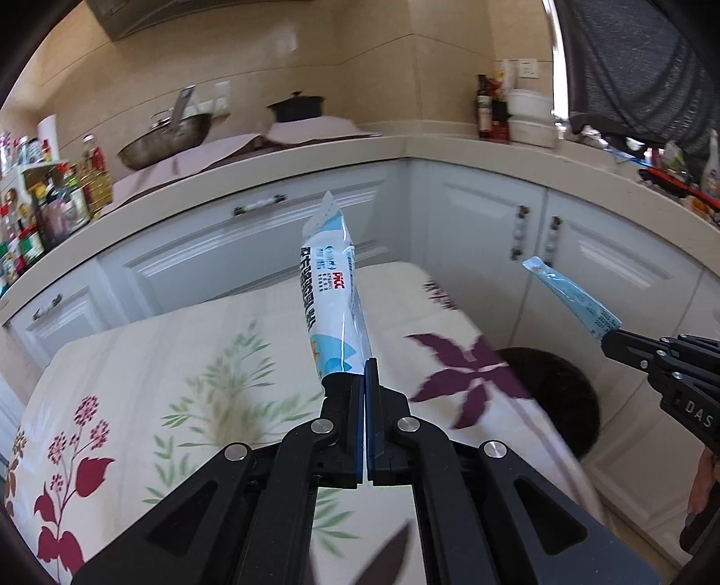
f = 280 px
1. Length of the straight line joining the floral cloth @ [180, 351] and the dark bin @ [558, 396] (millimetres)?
653 mm
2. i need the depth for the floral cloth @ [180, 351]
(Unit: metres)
0.289 m
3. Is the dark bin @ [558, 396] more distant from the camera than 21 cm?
yep
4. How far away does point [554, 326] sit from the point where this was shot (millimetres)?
489 mm
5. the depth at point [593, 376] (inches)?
16.5 in
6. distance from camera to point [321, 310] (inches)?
5.0 in
